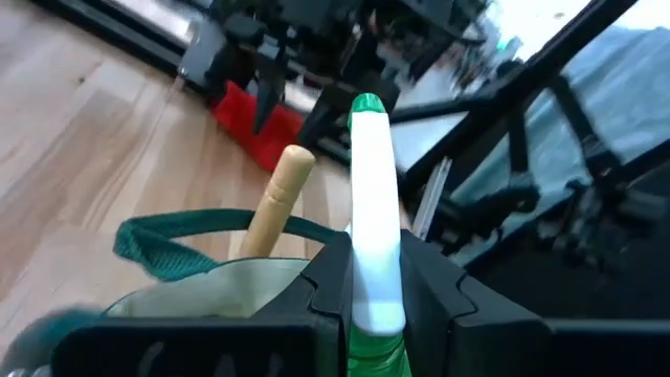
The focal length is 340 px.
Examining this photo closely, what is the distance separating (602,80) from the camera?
1420 millimetres

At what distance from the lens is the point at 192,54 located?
430 mm

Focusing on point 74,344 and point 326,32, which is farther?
point 326,32

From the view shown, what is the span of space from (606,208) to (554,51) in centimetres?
32.1

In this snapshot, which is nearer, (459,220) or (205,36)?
(205,36)

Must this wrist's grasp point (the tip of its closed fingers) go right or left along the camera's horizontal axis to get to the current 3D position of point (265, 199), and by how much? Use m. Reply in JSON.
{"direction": "left", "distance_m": 0.045}

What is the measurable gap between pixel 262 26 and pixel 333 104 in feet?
0.33

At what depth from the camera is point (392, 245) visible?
0.09 meters

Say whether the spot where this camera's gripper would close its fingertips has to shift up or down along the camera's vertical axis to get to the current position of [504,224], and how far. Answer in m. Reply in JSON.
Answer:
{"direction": "down", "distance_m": 0.056}

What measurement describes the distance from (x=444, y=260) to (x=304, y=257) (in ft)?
1.03

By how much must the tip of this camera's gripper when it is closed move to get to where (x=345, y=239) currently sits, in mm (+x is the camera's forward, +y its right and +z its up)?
(-14, -8, 6)

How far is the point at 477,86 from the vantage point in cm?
54.1

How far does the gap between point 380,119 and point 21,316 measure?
0.780 ft

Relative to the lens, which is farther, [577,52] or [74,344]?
[577,52]

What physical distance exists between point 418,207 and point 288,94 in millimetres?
305

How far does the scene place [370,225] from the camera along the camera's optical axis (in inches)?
3.91

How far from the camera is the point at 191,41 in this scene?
1.517 feet

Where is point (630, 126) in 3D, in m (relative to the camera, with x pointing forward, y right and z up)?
(1.315, 1.152, 0.258)

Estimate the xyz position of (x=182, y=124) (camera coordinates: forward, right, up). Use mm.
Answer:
(395, -181, 79)

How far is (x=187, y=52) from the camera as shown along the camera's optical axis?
0.43m

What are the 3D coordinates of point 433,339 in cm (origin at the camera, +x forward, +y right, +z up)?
(6.4, 1.8, -2.8)

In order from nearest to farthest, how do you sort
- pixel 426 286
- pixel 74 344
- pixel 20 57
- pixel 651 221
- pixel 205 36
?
pixel 74 344, pixel 426 286, pixel 20 57, pixel 205 36, pixel 651 221

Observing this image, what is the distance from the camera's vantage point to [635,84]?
1331 millimetres

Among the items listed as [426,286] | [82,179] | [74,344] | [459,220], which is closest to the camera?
[74,344]

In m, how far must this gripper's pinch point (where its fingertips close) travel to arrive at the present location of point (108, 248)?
0.23

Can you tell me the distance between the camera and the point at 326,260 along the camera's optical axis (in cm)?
8.1

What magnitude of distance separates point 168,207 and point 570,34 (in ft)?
1.82
